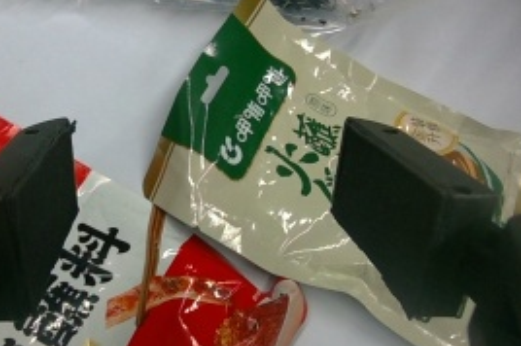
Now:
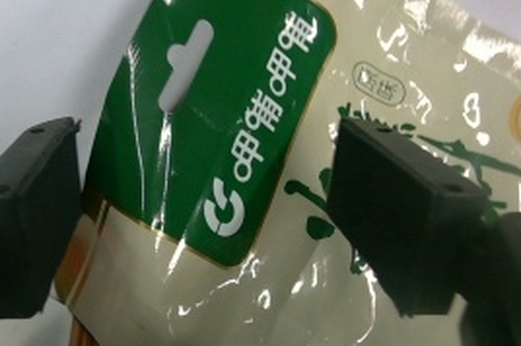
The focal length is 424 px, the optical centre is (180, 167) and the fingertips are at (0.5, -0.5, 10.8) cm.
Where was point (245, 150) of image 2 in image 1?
[243, 127]
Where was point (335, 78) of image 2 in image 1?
[295, 100]
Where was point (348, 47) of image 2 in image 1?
[304, 86]
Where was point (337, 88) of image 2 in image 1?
[296, 105]
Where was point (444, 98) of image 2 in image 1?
[360, 113]
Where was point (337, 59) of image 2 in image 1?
[296, 91]
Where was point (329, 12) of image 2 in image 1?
[292, 68]
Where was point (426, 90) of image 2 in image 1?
[349, 110]
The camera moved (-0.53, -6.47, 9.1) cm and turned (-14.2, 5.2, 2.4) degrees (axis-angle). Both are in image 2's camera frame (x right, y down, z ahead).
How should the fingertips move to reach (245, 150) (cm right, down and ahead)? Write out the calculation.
In image 1: (243, 127)
Lens distortion: small
With the camera's turn undone = (243, 127) rotated by (14.2, -5.2, -2.4) degrees = (202, 15)
Parallax in y = 15 - 150 = -135 px
Pixels from centre = 15 - 167 = -152 px
Depth = (focal length · move down - pixels from centre · move ahead) / parallax = (424 · (-6.47) - (-152) · 9.1) / (-135) = (-2743.28 - (-1383.2)) / (-135) = -1360.08 / (-135) = 10.1 cm
Right of the camera = (x - centre x) · depth / focal length = (245 - 180) · 10.1 / 424 = 1.5 cm
Down from the camera = (y - centre y) · depth / focal length = (150 - 167) · 10.1 / 424 = -0.4 cm
Offset = (right, down, depth) - fingertips = (1.5, -0.4, 10.1) - (0.5, -0.5, 10.8) = (1.0, 0.1, -0.7) cm
Between the fingers? yes
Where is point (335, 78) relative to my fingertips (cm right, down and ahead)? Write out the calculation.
In image 1: (295, 100)
Lens distortion: small
With the camera's turn undone = (295, 100) rotated by (14.2, -5.2, -2.4) degrees = (256, -16)
Parallax in y = -16 - 78 = -94 px
Pixels from centre = -16 - 167 = -183 px
Depth = (focal length · move down - pixels from centre · move ahead) / parallax = (424 · (-6.47) - (-183) · 9.1) / (-94) = (-2743.28 - (-1665.3)) / (-94) = -1077.98 / (-94) = 11.5 cm
Right of the camera = (x - centre x) · depth / focal length = (335 - 180) · 11.5 / 424 = 4.2 cm
Down from the camera = (y - centre y) · depth / focal length = (78 - 167) · 11.5 / 424 = -2.4 cm
Offset = (right, down, depth) - fingertips = (4.2, -2.4, 11.5) - (0.5, -0.5, 10.8) = (3.7, -1.9, 0.7) cm
Between the fingers? maybe
